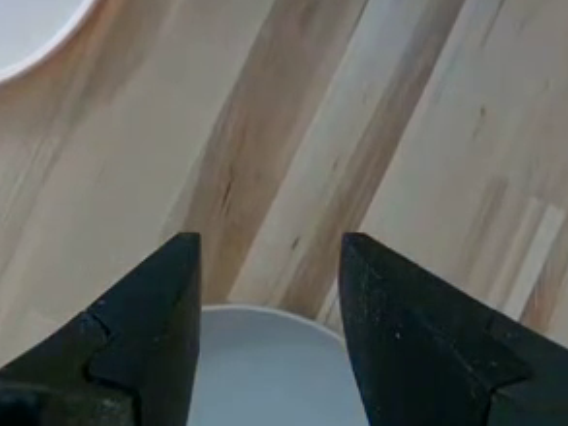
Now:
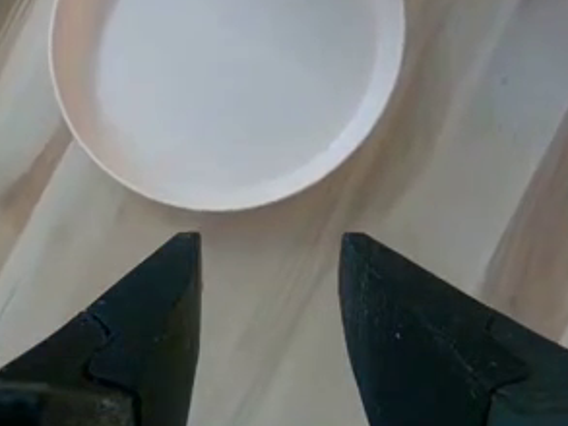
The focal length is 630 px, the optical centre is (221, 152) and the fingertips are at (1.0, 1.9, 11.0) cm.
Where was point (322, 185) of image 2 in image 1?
[57, 57]
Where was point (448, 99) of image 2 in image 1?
out of view
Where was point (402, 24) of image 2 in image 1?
out of view
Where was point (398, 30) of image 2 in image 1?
out of view
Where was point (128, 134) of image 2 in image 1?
out of view
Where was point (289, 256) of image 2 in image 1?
[29, 137]
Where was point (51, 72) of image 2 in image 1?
out of view
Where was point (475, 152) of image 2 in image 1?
[199, 29]
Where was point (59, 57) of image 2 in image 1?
out of view
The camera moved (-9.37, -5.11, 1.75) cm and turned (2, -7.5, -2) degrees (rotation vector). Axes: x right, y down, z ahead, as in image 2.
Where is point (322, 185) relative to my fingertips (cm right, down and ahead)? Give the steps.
In image 1: (57, 57)
Lens distortion: small
With the camera's turn undone = (57, 57) rotated by (-2, 7.5, 2) degrees = (146, 77)
Shift in x = 146 − 322 = -176 px
Pixels from centre = 146 − 221 = -75 px
Depth = (focal length × move right − pixels from centre × move ahead) / shift = (630 × (-9.37) − (-75) × 1.75) / (-176) = (-5903.1 − (-131.25)) / (-176) = -5771.85 / (-176) = 32.8 cm
Right of the camera = (x − centre x) × depth / focal length = (322 − 221) × 32.8 / 630 = 5.3 cm
Down from the camera = (y − centre y) × depth / focal length = (185 − 152) × 32.8 / 630 = 1.7 cm
From the fingertips = (right, down, depth) − fingertips = (5.3, 1.7, 32.8) − (1.0, 1.9, 11.0) = (4.3, -0.2, 21.8) cm
Between the fingers? no
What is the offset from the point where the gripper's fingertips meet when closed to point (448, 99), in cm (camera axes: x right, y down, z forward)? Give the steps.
In image 1: out of view, so can't triangulate
Depth ≈ 31.7 cm
Right of the camera = (x − centre x) × depth / focal length = (448 − 221) × 31.7 / 630 = 11.4 cm
Down from the camera = (y − centre y) × depth / focal length = (99 − 152) × 31.7 / 630 = -2.7 cm
From the fingertips = (right, down, depth) − fingertips = (11.4, -2.7, 31.7) − (1.0, 1.9, 11.0) = (10.4, -4.6, 20.7) cm
Between the fingers? no
